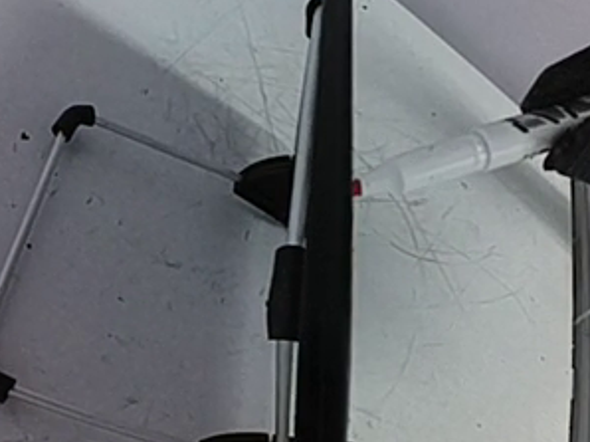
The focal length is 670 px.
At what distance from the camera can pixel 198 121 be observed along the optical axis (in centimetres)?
39.5

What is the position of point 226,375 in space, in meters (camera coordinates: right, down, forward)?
(-0.031, 0.071, 0.305)

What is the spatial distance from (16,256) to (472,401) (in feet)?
0.876

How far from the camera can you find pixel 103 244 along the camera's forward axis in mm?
308

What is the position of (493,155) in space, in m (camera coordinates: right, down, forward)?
(0.044, -0.014, 0.144)

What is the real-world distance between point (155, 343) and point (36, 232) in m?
0.073

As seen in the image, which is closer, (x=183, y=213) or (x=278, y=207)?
(x=183, y=213)

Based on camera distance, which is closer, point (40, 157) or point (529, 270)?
point (40, 157)

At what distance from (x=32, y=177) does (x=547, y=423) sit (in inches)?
13.56

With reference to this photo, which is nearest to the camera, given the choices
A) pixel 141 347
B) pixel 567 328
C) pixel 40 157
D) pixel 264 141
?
pixel 141 347

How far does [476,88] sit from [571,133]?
551 millimetres

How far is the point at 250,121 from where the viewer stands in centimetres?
42.4

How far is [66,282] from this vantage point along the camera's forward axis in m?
0.285

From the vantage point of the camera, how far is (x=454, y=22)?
704 mm

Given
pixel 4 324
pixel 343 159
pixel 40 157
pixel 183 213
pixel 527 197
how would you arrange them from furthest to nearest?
pixel 527 197
pixel 183 213
pixel 40 157
pixel 4 324
pixel 343 159

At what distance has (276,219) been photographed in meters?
0.385

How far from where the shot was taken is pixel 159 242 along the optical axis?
328mm

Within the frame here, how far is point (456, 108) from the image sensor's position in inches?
24.14

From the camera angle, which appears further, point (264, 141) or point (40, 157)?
point (264, 141)

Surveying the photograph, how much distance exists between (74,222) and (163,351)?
73mm

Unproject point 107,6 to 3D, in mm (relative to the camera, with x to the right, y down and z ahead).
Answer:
(-123, -136, 411)

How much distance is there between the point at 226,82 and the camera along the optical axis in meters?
0.434

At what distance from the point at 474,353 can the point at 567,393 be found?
0.310 feet
